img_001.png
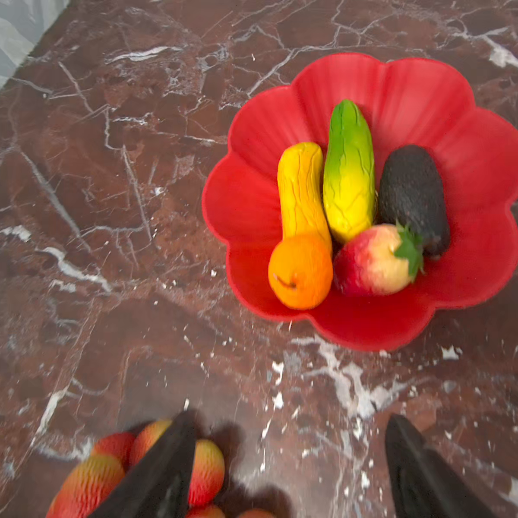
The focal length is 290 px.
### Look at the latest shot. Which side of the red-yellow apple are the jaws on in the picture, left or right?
Left.

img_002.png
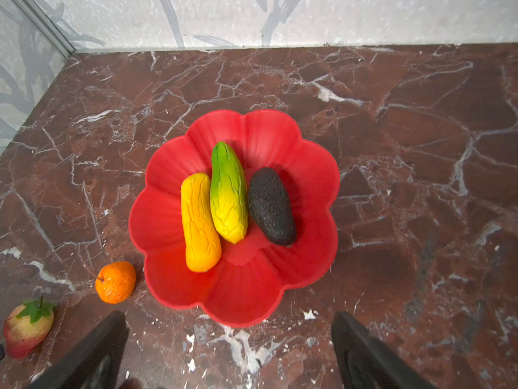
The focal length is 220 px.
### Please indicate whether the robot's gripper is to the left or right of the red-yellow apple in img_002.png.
Right.

